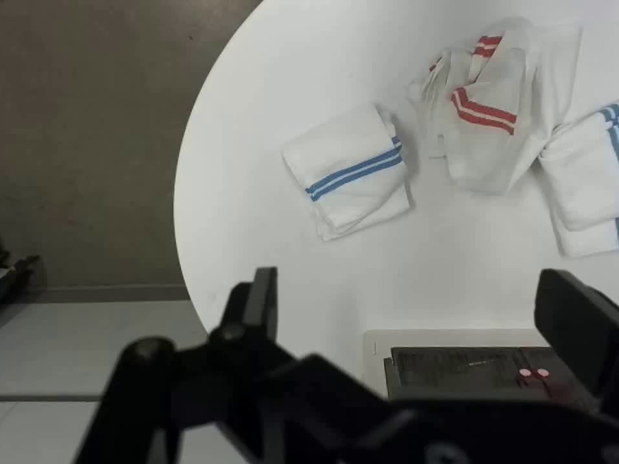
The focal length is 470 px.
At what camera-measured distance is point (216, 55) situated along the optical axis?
134.8 cm

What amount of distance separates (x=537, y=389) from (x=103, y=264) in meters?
1.445

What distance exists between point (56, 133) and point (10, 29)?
0.304 m

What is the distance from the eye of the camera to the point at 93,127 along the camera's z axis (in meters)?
1.465

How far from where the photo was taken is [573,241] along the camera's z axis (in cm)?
69.6

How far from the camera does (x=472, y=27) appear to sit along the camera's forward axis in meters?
0.612

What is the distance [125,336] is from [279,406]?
147.5 centimetres

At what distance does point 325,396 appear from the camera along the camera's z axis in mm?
88

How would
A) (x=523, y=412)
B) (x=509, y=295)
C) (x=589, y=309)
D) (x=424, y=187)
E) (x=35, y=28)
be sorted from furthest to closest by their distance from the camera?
(x=35, y=28), (x=509, y=295), (x=424, y=187), (x=589, y=309), (x=523, y=412)

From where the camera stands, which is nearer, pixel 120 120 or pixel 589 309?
pixel 589 309

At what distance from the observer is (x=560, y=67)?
0.605m

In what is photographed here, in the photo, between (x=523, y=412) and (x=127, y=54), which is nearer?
(x=523, y=412)

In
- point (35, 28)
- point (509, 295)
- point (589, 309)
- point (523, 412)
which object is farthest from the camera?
point (35, 28)

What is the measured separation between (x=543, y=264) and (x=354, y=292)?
300 mm

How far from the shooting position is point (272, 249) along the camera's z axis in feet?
2.502

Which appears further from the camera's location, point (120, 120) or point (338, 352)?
point (120, 120)

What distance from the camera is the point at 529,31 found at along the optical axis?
0.587m

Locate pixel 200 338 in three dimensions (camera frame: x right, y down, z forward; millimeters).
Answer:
(-323, 316, 1405)

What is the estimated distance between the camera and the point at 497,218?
0.714 m

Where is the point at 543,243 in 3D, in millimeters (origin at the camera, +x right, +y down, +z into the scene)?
(360, 18, 724)

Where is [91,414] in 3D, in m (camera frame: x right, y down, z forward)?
(-0.521, 0.438, 1.140)

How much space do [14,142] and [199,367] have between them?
1.698 metres

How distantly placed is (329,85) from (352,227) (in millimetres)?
207
